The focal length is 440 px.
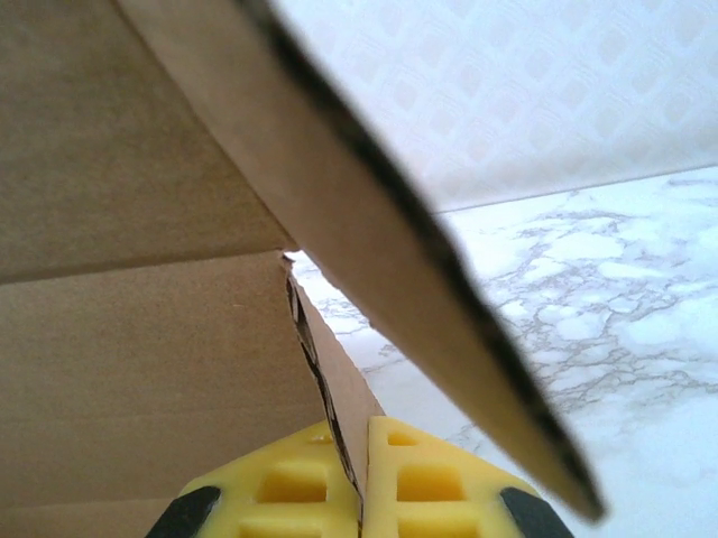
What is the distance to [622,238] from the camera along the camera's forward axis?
0.36 meters

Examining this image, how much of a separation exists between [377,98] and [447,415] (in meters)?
0.32

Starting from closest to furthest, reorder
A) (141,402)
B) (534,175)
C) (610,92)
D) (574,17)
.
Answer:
(141,402), (574,17), (610,92), (534,175)

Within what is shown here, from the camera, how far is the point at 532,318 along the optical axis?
316 mm

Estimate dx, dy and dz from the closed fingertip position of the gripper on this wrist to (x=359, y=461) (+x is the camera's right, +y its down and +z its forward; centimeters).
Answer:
(0.0, -0.6, -2.3)

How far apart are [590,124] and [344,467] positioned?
480 mm

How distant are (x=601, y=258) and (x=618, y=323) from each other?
7.7cm

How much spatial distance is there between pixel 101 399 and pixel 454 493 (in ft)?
0.33

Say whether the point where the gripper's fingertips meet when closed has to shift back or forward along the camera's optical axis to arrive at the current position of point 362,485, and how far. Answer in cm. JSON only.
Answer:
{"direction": "back", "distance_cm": 2.9}

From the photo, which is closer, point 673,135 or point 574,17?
point 574,17

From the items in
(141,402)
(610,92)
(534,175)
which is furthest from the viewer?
(534,175)

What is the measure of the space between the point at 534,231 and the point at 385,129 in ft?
0.60

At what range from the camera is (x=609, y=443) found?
22.8 centimetres

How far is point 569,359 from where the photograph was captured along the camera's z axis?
0.915 ft

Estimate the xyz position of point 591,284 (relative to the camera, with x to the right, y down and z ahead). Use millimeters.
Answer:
(175, 9, 330)

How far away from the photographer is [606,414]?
0.24m

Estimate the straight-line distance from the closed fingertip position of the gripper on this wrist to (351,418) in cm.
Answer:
2.0

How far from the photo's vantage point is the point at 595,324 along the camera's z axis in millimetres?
297

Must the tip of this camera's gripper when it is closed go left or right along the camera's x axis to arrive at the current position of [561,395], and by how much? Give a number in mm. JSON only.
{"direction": "right", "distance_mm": 119}

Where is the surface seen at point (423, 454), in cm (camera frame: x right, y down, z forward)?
(1.1, 3.0, 7.4)

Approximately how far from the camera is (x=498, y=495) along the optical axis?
0.06m

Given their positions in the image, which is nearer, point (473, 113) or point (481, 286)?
point (481, 286)

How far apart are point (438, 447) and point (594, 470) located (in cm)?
19.0

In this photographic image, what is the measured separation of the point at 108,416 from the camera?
0.12 meters

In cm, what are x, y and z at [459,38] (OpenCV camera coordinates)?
(9.3, -21.8, 40.7)

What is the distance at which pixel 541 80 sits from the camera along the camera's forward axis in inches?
16.63

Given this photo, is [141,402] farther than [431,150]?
No
